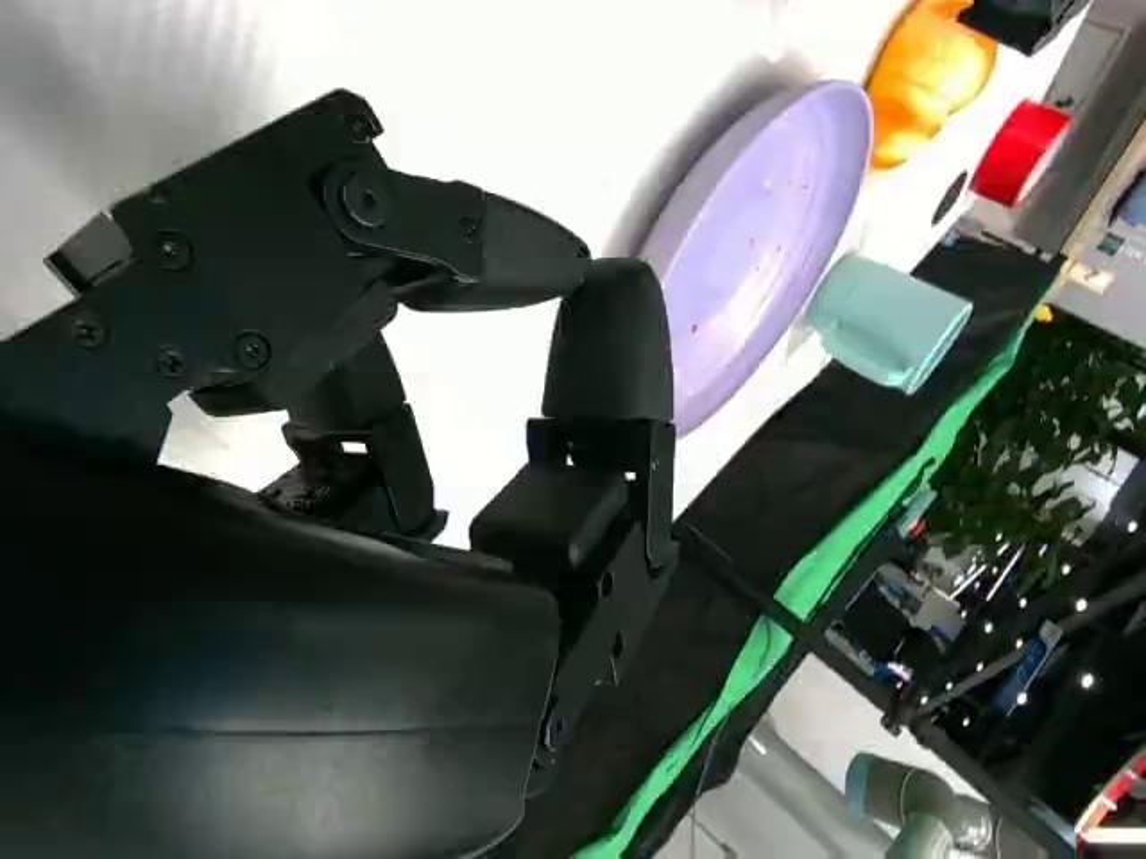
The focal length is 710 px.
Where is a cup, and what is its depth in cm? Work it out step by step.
Pixel: (887, 321)
Opposite edges: (857, 374), (907, 275)
Size in pixels = √((907 − 857)² + (374 − 275)²) = 111 px
True size ≈ 8.2 cm
Distance from the camera = focal length × true size / size in pixels = 710 × 8.2 / 111 = 52.5 cm
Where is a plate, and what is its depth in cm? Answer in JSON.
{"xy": [752, 251], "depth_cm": 38.0}
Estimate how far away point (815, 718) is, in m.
1.533
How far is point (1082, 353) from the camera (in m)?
3.655
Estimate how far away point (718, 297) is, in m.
0.387
